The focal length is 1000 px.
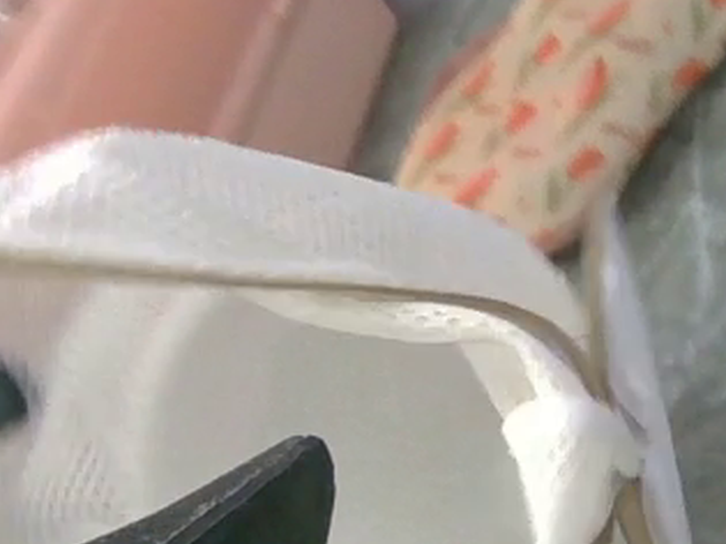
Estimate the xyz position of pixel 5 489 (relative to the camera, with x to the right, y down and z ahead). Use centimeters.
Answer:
(-8.3, 5.3, 26.1)

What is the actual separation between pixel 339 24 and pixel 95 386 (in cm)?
51.5

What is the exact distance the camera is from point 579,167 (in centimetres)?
49.4

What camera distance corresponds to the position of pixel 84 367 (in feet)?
0.89

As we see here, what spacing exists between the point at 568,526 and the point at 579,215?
29.4cm

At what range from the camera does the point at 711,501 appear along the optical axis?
15.23 inches

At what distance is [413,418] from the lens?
0.921 ft

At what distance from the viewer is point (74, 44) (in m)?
0.61

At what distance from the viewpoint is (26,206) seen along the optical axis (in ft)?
0.81

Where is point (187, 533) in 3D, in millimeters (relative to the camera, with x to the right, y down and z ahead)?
(-17, 27, 107)

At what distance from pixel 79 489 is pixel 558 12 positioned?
408 millimetres

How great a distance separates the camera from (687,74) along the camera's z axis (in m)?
0.49

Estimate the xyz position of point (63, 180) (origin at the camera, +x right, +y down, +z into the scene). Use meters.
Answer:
(-0.065, -0.020, 0.248)

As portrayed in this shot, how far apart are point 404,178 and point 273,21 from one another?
159 mm

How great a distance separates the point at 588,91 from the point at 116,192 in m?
0.33

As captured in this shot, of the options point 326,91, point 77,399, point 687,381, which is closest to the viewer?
point 77,399

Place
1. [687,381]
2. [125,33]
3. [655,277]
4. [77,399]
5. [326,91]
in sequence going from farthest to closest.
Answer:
[326,91], [125,33], [655,277], [687,381], [77,399]

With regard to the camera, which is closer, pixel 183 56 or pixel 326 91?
pixel 183 56

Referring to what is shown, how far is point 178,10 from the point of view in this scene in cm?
65.2

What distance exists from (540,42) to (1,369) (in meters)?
0.40

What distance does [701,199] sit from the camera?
480 millimetres

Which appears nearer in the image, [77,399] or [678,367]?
[77,399]

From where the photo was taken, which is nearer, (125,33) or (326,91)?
(125,33)
